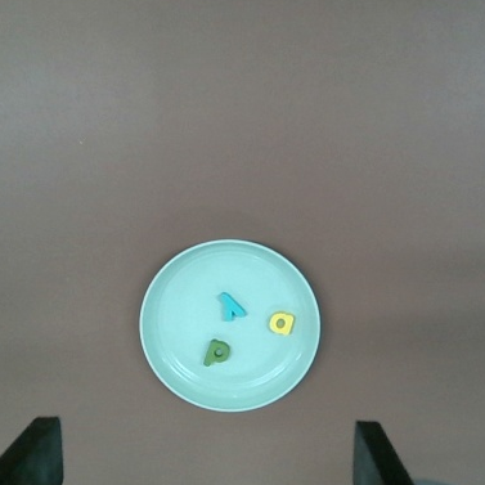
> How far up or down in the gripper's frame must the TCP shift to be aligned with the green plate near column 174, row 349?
It's 10.1 cm down.
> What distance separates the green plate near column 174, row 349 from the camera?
That's 57.2 cm.
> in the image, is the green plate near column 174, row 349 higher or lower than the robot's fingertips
In the image, the green plate near column 174, row 349 appears higher than the robot's fingertips.
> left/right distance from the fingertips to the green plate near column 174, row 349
6.7 cm to the left, more or less.
